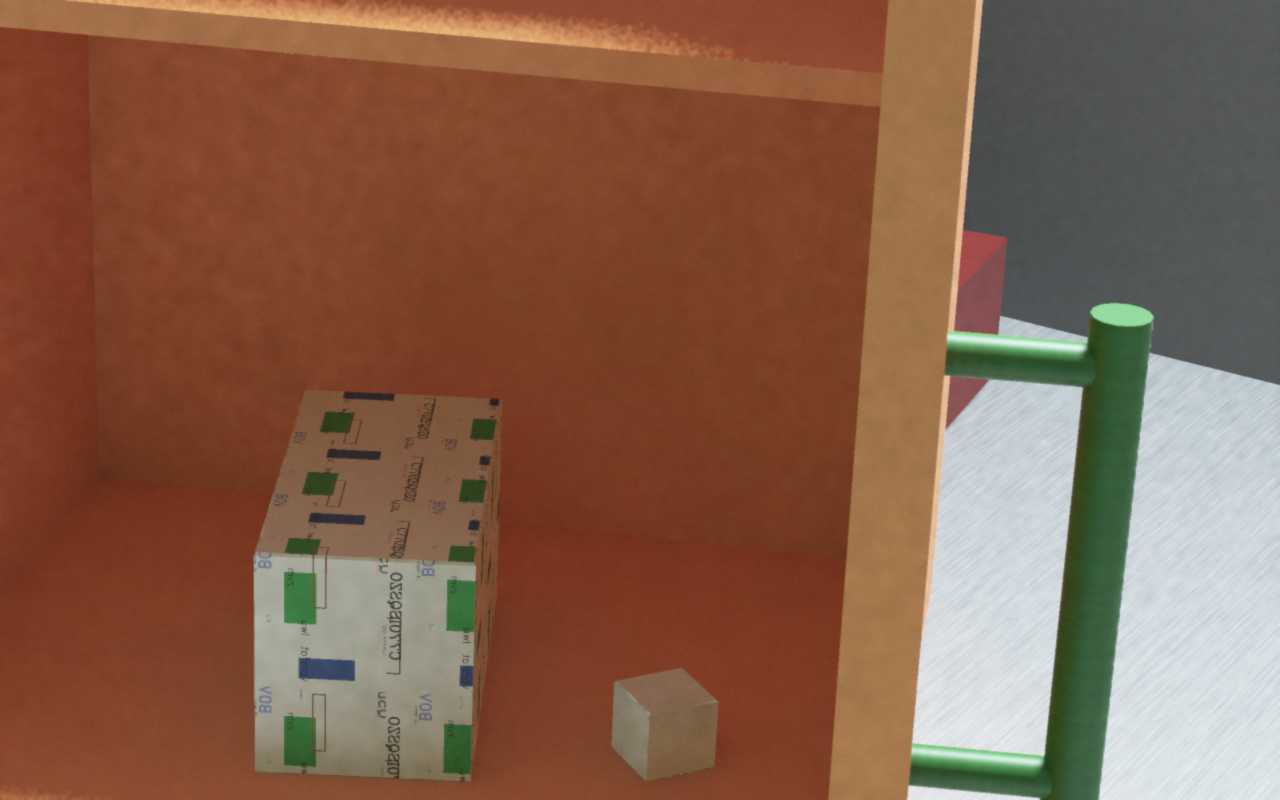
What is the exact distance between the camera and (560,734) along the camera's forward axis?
1044 mm

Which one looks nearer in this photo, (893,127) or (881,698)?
(893,127)

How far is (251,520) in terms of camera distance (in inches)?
46.66

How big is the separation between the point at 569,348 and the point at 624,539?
0.076m

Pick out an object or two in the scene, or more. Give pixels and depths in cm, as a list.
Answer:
- cube (664,724): 101.1 cm

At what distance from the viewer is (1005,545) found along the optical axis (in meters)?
1.215

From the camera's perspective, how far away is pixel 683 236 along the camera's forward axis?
1.139m

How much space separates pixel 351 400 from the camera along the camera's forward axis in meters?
1.096

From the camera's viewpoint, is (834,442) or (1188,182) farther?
(1188,182)

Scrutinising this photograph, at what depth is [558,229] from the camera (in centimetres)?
114.6

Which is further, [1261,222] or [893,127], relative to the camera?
[1261,222]

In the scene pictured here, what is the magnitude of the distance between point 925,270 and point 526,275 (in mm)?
635

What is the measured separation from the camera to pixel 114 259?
3.872 feet

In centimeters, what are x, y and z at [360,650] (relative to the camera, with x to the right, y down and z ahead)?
(-8.7, 7.8, 99.4)

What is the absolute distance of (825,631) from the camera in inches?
44.14

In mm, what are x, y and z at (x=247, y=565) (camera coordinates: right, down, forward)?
(-142, 60, 1150)

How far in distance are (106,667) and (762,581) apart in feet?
0.789
